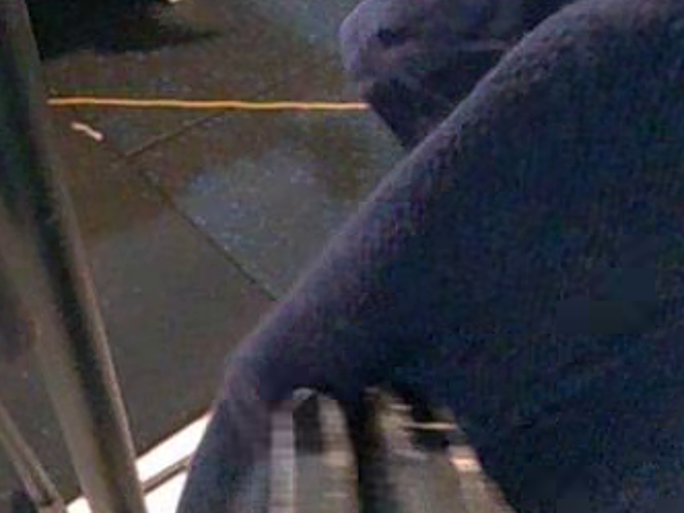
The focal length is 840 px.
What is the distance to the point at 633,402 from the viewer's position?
0.10 m

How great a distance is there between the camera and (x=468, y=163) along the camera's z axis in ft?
0.29

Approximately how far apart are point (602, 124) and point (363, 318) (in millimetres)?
34

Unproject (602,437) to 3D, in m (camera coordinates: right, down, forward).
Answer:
(0.031, 0.022, 0.100)

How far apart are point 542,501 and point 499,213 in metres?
0.04

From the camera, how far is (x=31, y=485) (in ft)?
2.42

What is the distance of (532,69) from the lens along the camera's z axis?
0.09 meters

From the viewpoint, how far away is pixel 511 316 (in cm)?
9.4

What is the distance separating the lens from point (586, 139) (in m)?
0.09

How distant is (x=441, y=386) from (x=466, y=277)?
1.4cm

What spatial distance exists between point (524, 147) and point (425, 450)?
3.2cm

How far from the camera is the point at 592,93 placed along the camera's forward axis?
0.08 meters

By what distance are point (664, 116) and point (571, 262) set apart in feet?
0.06

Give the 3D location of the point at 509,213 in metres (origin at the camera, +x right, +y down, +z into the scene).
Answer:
(0.017, -0.004, 0.089)

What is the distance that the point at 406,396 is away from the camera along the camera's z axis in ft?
0.32

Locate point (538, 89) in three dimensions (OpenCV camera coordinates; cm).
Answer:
(1.9, -1.6, 8.5)

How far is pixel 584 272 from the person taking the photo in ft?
0.30

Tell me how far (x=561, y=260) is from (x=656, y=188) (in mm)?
12
